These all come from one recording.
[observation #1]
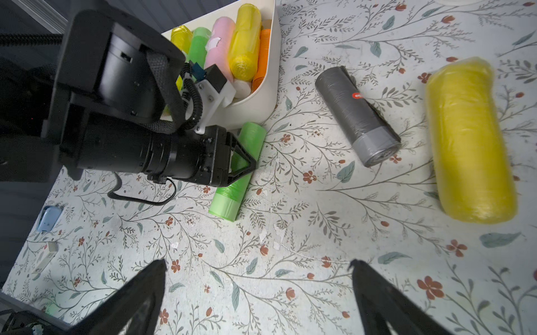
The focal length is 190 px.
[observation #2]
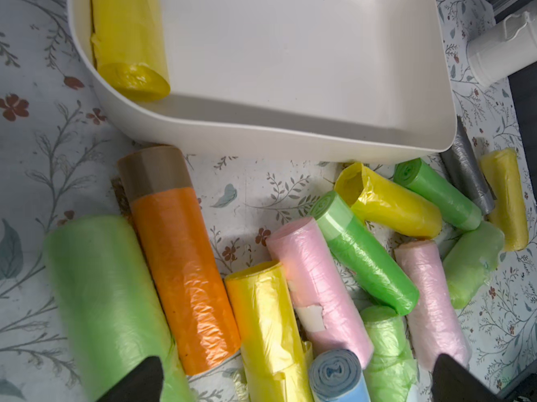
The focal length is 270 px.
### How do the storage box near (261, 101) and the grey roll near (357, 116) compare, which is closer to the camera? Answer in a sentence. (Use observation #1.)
I'd say the grey roll.

